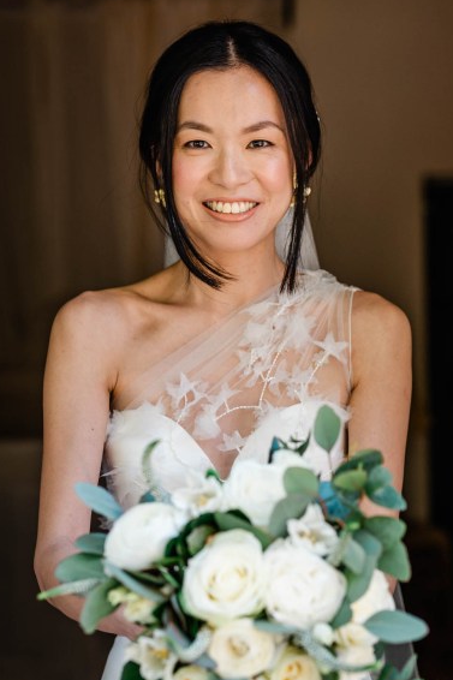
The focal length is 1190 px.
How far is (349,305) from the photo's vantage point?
2320 mm

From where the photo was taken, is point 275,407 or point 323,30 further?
point 323,30

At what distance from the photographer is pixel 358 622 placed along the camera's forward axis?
128 cm

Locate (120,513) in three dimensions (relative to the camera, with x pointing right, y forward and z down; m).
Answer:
(-0.12, 1.36, 0.20)

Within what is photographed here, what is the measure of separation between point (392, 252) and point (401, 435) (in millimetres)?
4931

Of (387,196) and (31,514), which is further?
(387,196)

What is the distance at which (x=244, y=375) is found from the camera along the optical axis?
232 cm

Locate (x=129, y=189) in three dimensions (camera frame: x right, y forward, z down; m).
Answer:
(-0.55, 6.69, -0.85)

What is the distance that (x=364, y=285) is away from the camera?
23.0 feet

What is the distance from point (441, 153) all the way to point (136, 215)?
1.78 m

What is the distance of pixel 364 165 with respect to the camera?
6895 mm

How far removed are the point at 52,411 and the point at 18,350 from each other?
469 cm

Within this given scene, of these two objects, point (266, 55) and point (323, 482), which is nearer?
point (323, 482)

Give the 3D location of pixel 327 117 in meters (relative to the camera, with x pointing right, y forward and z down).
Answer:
(0.58, 6.87, -1.28)

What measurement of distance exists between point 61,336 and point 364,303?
0.58m

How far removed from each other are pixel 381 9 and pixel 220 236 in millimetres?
4990

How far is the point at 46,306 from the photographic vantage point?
266 inches

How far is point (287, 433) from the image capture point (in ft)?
7.19

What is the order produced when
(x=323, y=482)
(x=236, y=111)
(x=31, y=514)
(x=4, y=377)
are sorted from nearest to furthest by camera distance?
(x=323, y=482), (x=236, y=111), (x=31, y=514), (x=4, y=377)

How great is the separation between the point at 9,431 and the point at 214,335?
380 cm

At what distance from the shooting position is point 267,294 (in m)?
2.41

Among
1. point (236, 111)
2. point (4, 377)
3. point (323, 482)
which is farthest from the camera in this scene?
point (4, 377)

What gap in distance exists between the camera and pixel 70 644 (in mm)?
4452
